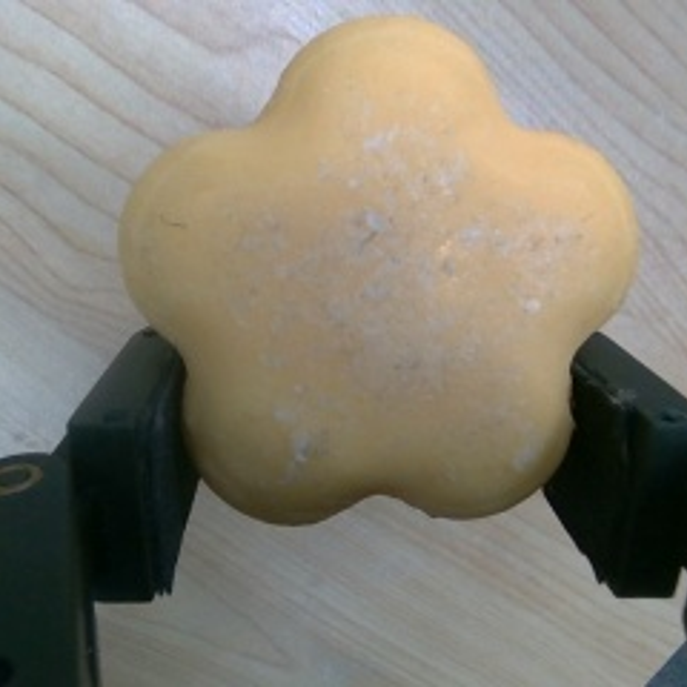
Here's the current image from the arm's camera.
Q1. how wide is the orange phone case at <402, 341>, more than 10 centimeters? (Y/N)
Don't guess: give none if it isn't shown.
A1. none

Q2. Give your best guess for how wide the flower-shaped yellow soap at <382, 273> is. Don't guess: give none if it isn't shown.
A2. 6.1 centimeters.

